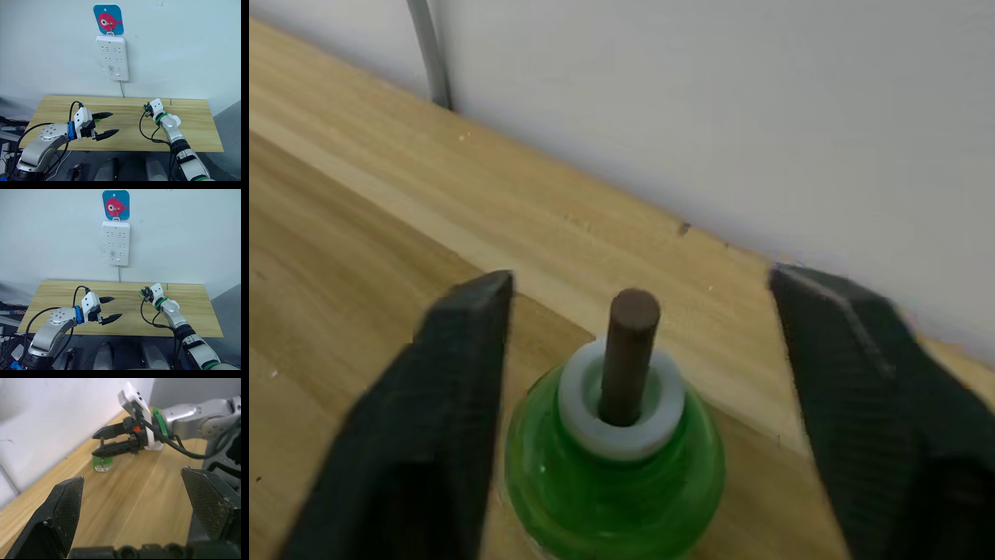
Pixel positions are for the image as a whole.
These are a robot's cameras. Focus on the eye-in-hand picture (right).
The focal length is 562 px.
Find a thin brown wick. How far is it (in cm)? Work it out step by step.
Location: (632, 352)
Opposite edges: (621, 426), (638, 289)
Apparent size = sqrt((638 - 621)**2 + (426 - 289)**2) = 138 px
Real size ~ 2.3 cm
Depth = focal length * real size / apparent size = 562 * 2.3 / 138 = 9.4 cm
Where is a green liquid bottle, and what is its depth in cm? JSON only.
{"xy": [611, 464], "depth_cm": 9.2}
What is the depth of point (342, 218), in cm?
19.1
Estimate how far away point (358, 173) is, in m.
0.206
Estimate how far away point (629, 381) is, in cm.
8.8
